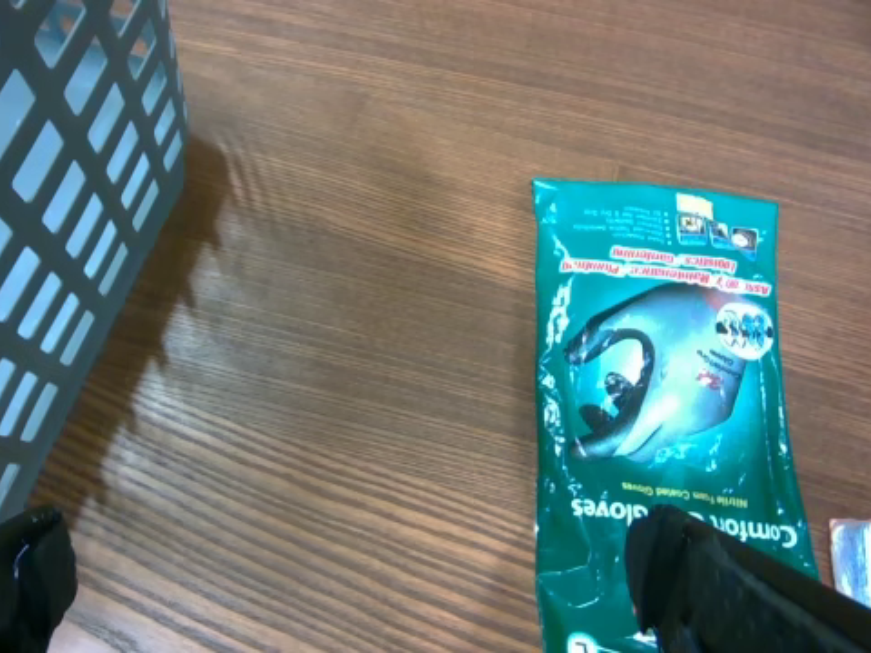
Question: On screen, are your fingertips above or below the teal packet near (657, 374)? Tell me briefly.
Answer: In the shot, the fingertips are below the teal packet near (657, 374).

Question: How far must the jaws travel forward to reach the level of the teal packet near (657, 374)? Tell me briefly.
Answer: Around 189 millimetres forward.

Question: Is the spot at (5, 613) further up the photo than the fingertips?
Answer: No.

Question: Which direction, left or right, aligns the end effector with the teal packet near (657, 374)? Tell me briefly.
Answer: From what I can see, right.

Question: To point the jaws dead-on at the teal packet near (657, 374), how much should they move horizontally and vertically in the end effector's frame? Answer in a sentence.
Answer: You'd move 153 millimetres right and 81 millimetres down.

